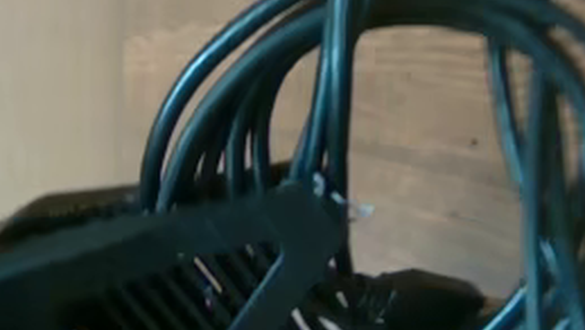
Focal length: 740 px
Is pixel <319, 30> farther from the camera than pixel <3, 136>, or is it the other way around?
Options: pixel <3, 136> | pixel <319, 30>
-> pixel <3, 136>
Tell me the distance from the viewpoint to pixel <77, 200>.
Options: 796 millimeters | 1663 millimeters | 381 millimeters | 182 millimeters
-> 182 millimeters
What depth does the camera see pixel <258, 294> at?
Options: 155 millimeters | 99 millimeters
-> 155 millimeters
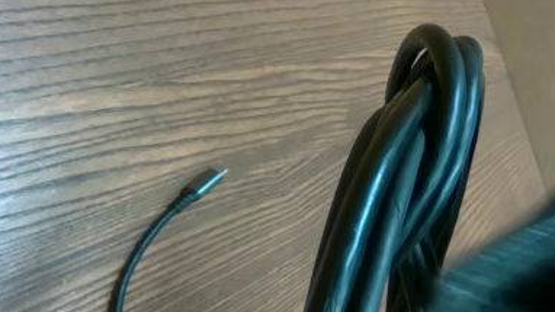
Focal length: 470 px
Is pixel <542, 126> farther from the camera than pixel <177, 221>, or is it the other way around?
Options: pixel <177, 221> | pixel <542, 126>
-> pixel <542, 126>
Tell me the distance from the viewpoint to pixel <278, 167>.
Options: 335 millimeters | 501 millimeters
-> 335 millimeters
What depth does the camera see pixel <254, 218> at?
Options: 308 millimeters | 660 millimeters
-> 308 millimeters
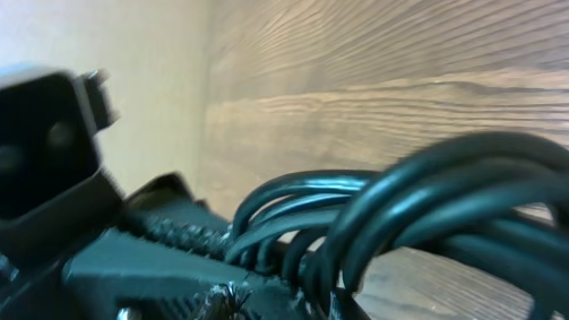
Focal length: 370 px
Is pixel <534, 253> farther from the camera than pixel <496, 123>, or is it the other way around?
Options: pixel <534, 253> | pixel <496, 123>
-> pixel <496, 123>
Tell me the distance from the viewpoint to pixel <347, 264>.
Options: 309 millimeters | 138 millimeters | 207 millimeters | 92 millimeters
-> 92 millimeters
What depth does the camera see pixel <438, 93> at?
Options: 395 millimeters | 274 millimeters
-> 274 millimeters
